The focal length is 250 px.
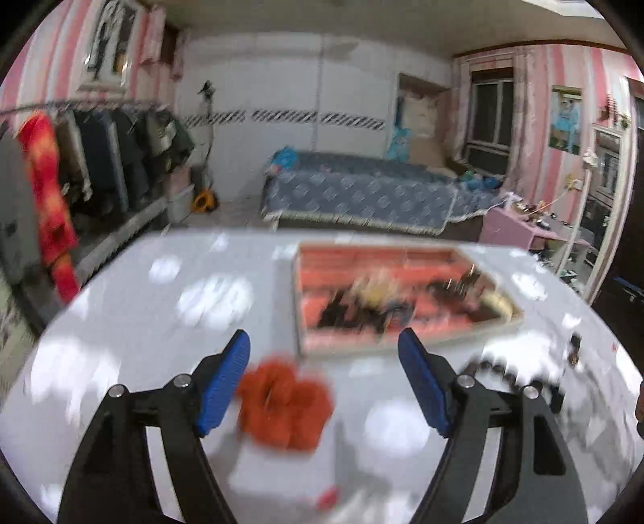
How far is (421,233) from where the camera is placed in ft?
5.497

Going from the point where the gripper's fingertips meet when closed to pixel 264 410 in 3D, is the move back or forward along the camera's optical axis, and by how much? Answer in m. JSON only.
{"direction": "forward", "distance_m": 0.034}

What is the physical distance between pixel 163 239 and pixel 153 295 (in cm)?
21.2

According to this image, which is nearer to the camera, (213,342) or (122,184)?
(213,342)

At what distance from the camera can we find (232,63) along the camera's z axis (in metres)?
2.349

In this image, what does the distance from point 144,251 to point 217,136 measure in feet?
10.436

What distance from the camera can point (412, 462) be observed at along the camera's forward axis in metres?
0.151

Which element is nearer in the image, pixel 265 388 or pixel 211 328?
pixel 265 388

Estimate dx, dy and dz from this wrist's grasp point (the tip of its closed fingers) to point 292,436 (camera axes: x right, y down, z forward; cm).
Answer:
(-2.2, 9.3, 2.2)

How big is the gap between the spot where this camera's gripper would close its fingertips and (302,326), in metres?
0.137

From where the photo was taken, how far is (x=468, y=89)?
231.3 centimetres

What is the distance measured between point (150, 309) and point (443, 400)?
0.356 metres

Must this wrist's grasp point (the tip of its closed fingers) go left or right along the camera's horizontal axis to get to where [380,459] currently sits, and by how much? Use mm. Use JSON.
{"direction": "right", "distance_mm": 49}

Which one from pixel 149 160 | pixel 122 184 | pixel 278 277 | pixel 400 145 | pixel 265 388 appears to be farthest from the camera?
pixel 400 145

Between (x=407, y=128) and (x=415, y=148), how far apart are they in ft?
1.089

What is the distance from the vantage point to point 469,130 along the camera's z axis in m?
2.742

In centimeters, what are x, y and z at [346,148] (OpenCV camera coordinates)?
(33.6, -162.4, 319.5)

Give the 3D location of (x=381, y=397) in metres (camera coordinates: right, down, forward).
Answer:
(0.059, 0.131, 0.215)

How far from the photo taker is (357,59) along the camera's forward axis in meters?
2.511

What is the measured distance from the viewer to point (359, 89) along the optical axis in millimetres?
2760

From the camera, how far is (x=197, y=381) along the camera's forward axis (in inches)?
2.79

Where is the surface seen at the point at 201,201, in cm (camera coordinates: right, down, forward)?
(-153.5, -79.7, 280.3)

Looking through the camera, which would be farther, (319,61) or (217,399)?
(319,61)

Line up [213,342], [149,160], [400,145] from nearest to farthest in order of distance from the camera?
[213,342]
[149,160]
[400,145]

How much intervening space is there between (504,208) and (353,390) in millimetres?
2071

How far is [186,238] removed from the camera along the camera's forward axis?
0.479 metres

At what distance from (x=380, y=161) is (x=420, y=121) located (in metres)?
1.025
